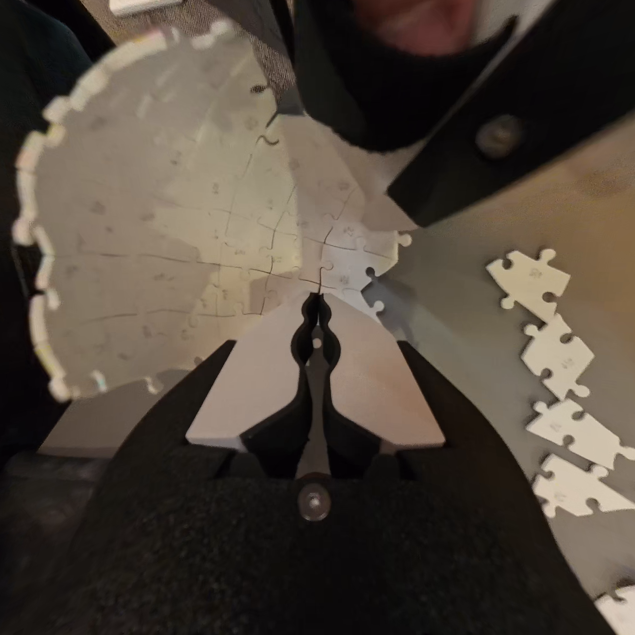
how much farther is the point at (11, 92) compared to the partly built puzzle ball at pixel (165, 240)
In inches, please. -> Around 3 in.
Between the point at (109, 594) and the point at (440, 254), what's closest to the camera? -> The point at (109, 594).
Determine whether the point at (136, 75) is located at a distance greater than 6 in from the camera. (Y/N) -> N.
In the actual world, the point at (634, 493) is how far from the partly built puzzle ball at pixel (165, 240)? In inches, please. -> Around 10 in.
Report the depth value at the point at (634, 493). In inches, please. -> Around 5 in.
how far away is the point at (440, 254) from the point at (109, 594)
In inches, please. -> Around 6 in.
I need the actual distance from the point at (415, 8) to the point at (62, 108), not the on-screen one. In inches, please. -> Around 3 in.
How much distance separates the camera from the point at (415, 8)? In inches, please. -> Around 2 in.
